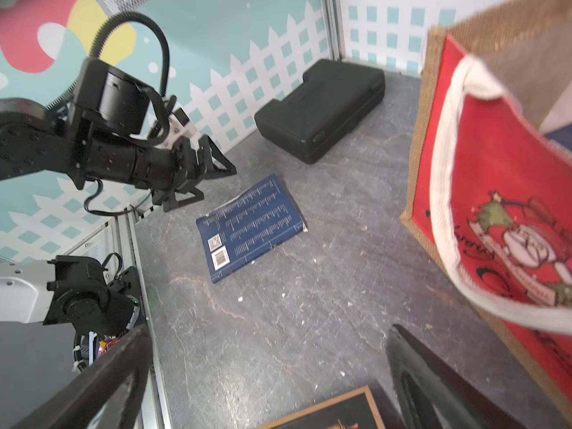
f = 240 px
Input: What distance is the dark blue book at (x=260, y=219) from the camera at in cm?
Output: 44.8 centimetres
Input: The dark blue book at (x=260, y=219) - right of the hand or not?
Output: no
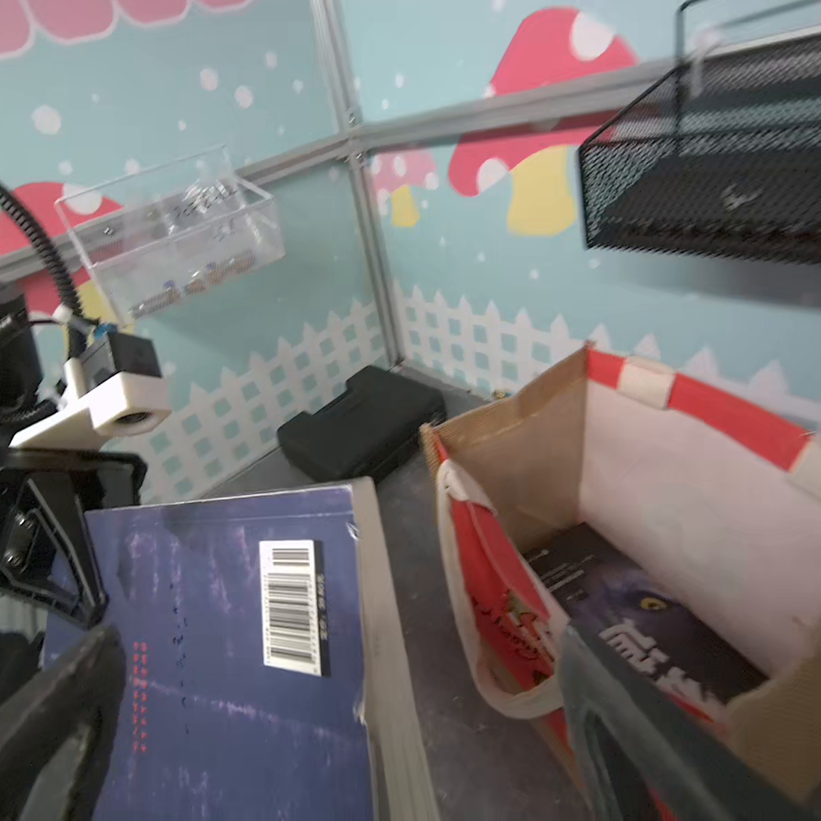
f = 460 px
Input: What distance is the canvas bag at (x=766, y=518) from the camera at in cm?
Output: 32.5 centimetres
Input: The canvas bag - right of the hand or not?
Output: yes
